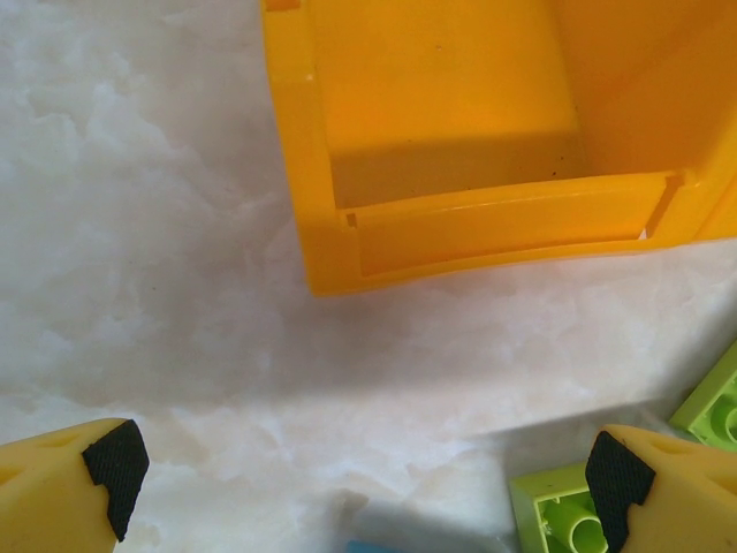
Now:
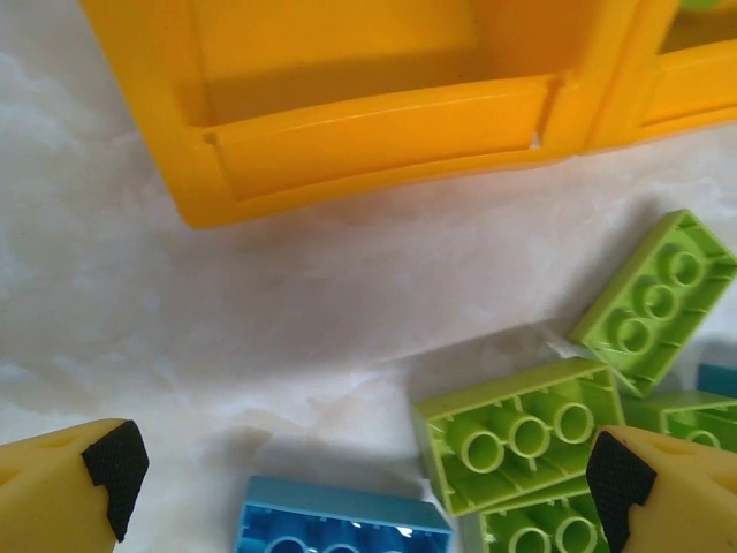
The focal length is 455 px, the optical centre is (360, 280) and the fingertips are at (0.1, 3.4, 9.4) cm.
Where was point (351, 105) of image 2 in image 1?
[481, 194]
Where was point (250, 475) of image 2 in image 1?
[348, 540]
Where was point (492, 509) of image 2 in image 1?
out of view
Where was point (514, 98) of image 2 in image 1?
[632, 192]
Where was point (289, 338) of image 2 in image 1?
[391, 403]
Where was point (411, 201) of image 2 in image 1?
[513, 277]
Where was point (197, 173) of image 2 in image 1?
[335, 249]
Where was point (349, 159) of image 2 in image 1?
[472, 242]
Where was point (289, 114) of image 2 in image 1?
[423, 200]
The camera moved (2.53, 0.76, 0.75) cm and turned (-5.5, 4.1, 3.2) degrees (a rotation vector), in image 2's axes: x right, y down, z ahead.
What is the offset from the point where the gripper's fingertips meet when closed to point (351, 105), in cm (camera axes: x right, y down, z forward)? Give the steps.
Same point in image 1: (481, 194)
Lens distortion: small
With the camera's turn undone = (481, 194) rotated by (5.5, -4.1, -3.2) degrees = (443, 144)
Parallax in x = 443 − 351 = 92 px
Pixels from centre = 443 − 360 = 83 px
Depth = (focal length × move right − pixels from centre × move ahead) / parallax = (455 × 2.53 − 83 × 0.75) / 92 = (1151.15 − 62.25) / 92 = 1088.9 / 92 = 11.8 cm
Right of the camera = (x − centre x) × depth / focal length = (351 − 360) × 11.8 / 455 = -0.2 cm
Down from the camera = (y − centre y) × depth / focal length = (105 − 280) × 11.8 / 455 = -4.5 cm
Offset = (right, down, depth) − fingertips = (-0.2, -4.5, 11.8) − (0.1, 3.4, 9.4) = (-0.3, -7.9, 2.4) cm
If I closed now, would that point be between the fingertips? no
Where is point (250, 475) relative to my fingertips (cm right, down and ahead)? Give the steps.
Same point in image 1: (348, 540)
Lens distortion: small
With the camera's turn undone = (348, 540) rotated by (5.5, -4.1, -3.2) degrees = (329, 487)
Parallax in x = 329 − 250 = 79 px
Pixels from centre = 329 − 360 = -31 px
Depth = (focal length × move right − pixels from centre × move ahead) / parallax = (455 × 2.53 − (-31) × 0.75) / 79 = (1151.15 − (-23.25)) / 79 = 1174.4 / 79 = 14.9 cm
Right of the camera = (x − centre x) × depth / focal length = (250 − 360) × 14.9 / 455 = -3.6 cm
Down from the camera = (y − centre y) × depth / focal length = (475 − 280) × 14.9 / 455 = 6.4 cm
Offset = (right, down, depth) − fingertips = (-3.6, 6.4, 14.9) − (0.1, 3.4, 9.4) = (-3.7, 3.0, 5.5) cm
If I closed now, would that point be between the fingertips? no
